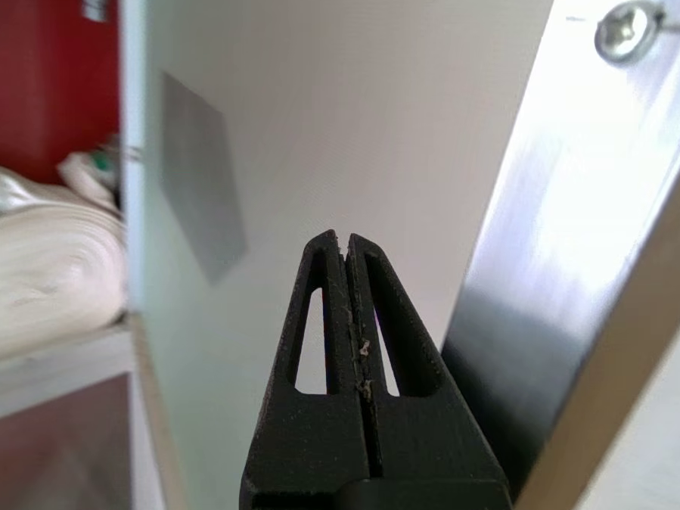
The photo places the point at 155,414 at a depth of 29.7 inches.
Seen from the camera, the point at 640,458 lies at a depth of 14.0 inches.
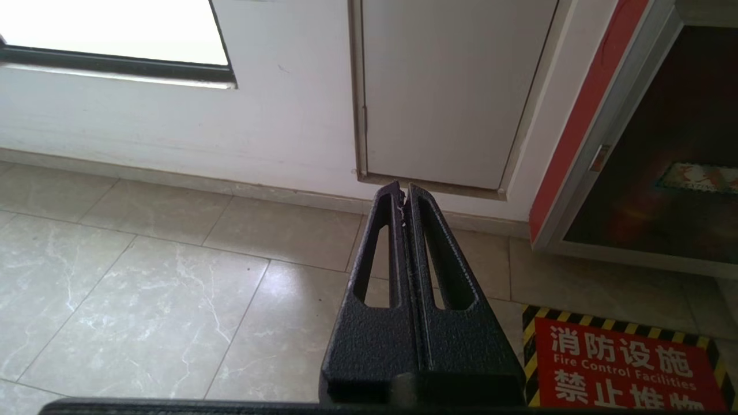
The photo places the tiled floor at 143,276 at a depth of 53.8 inches.
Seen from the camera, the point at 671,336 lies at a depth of 46.7 inches.
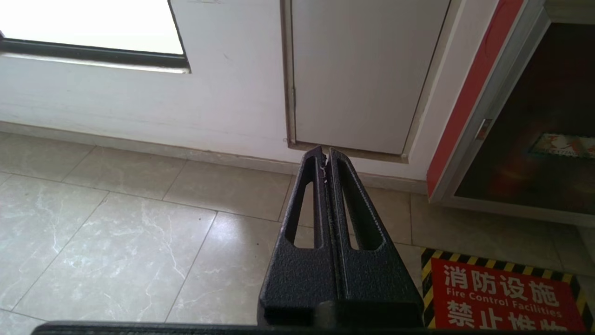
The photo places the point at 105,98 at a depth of 57.0 inches.
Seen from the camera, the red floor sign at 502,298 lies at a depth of 44.4 inches.
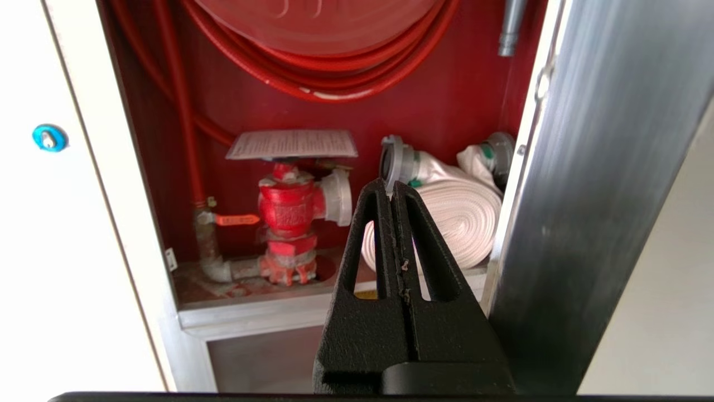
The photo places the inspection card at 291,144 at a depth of 22.8 inches.
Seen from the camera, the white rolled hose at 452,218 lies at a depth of 27.4 inches.
